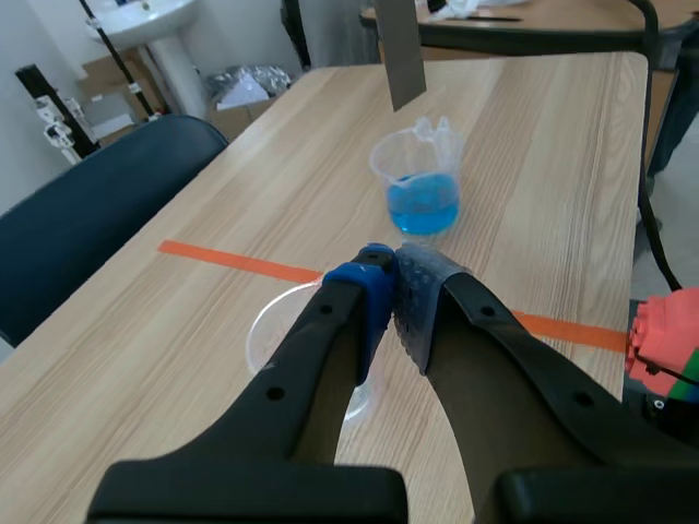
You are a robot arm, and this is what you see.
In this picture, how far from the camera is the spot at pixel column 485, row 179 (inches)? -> 20.3in
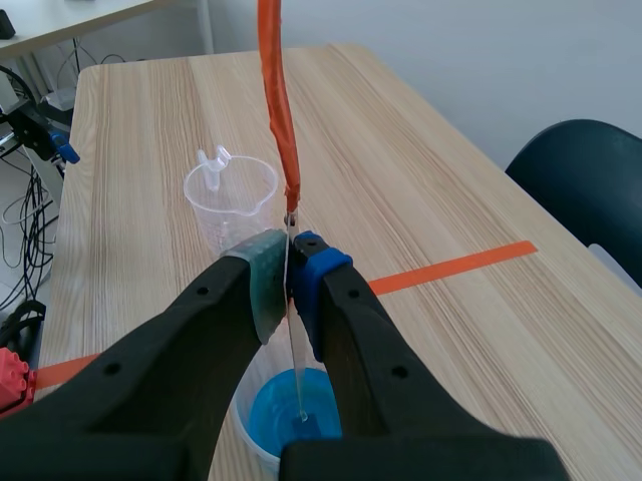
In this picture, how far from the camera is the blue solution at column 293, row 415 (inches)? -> 12.4in
